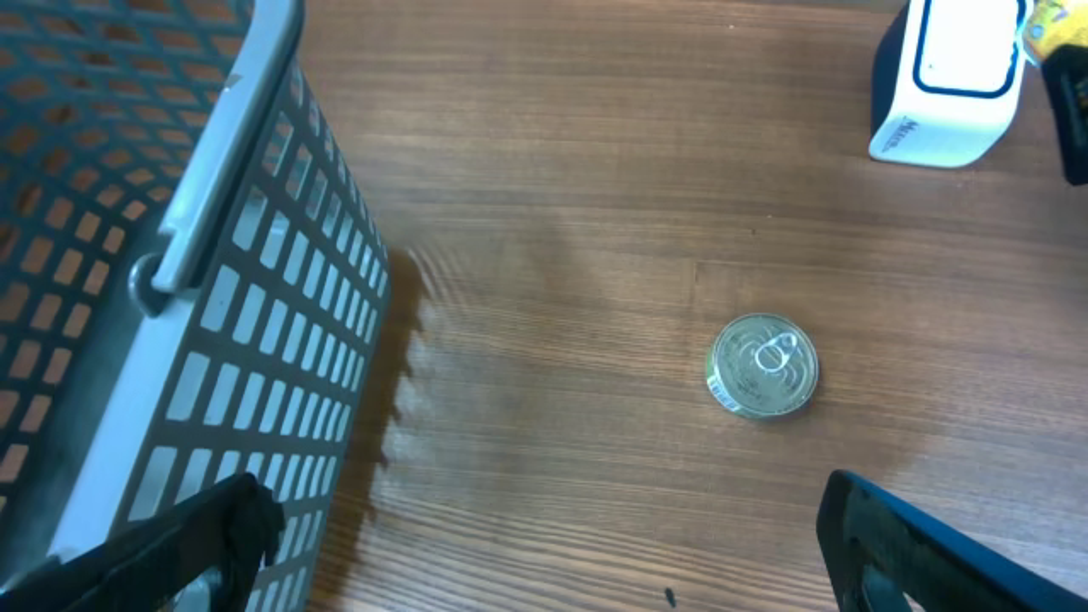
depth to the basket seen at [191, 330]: 18.3 cm
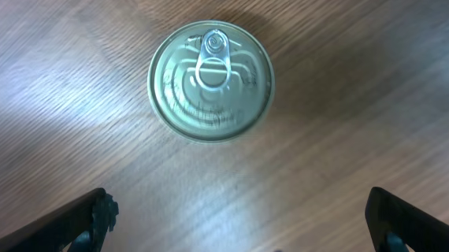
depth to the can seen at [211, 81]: 15.4 cm
